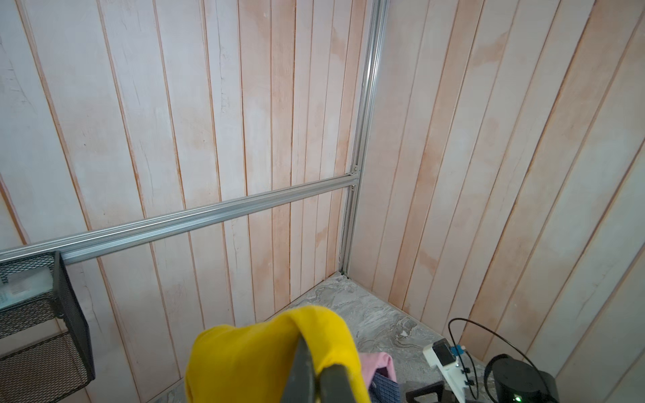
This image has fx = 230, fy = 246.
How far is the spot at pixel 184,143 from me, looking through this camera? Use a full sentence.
The range from the camera to the spot at pixel 184,143 is 43.0cm.

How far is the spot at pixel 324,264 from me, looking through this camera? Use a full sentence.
The range from the camera to the spot at pixel 324,264 is 88.2cm.

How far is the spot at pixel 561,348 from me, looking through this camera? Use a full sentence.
The range from the camera to the spot at pixel 561,348 is 56.0cm.

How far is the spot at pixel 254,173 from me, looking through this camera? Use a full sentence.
The range from the camera to the spot at pixel 254,173 is 55.4cm.

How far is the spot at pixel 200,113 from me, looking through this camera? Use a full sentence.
The range from the camera to the spot at pixel 200,113 is 43.6cm.

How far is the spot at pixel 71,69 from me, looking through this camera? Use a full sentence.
The range from the camera to the spot at pixel 71,69 is 30.9cm.

